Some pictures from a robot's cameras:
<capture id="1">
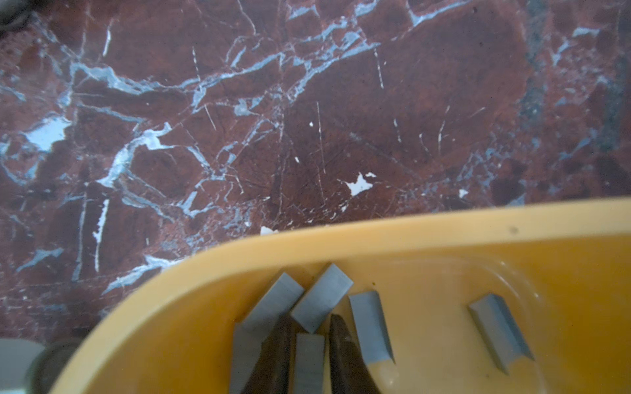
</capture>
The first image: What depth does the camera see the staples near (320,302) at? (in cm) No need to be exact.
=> 9 cm
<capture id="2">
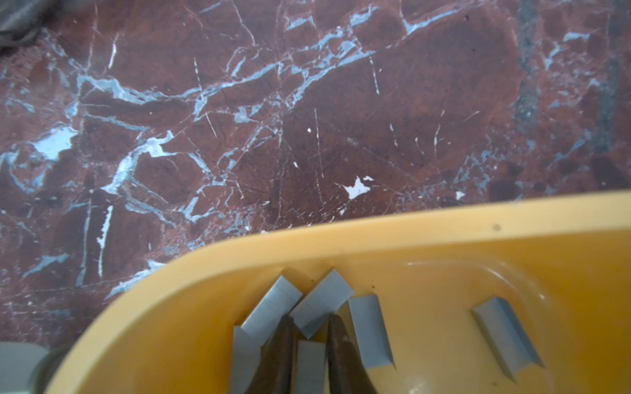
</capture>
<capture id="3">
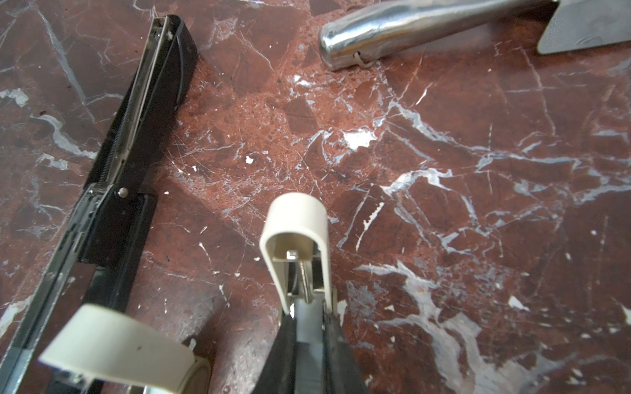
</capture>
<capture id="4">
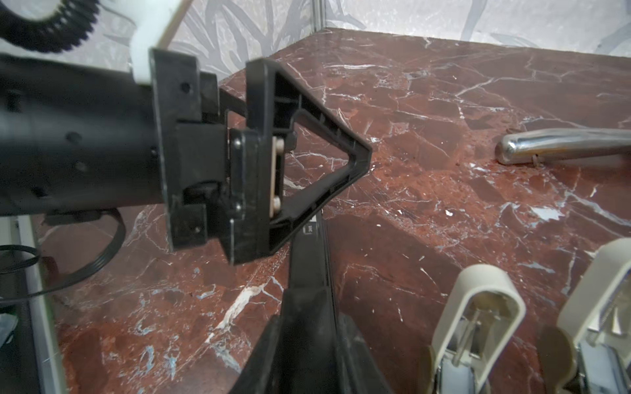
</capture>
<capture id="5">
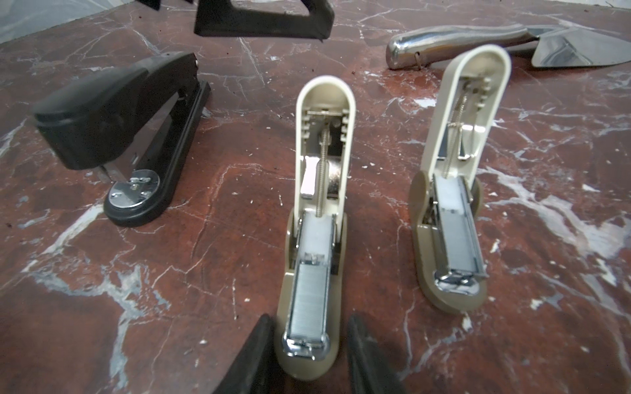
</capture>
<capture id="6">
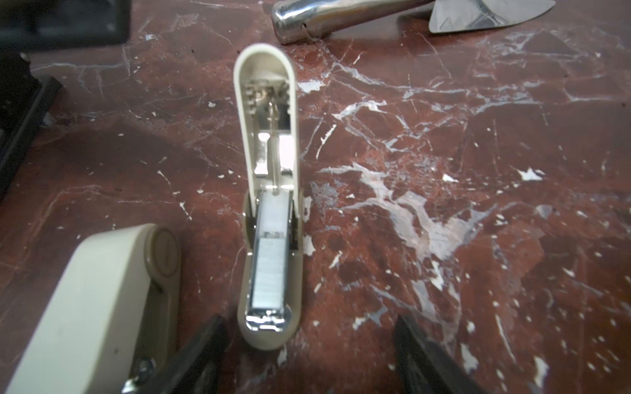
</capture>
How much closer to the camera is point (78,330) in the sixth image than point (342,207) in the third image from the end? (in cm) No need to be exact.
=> 16 cm
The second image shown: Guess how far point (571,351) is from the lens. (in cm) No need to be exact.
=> 9 cm
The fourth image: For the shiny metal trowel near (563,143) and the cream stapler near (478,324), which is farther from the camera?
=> The shiny metal trowel
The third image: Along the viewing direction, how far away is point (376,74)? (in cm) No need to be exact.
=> 16 cm
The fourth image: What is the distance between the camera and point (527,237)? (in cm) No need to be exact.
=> 18 cm
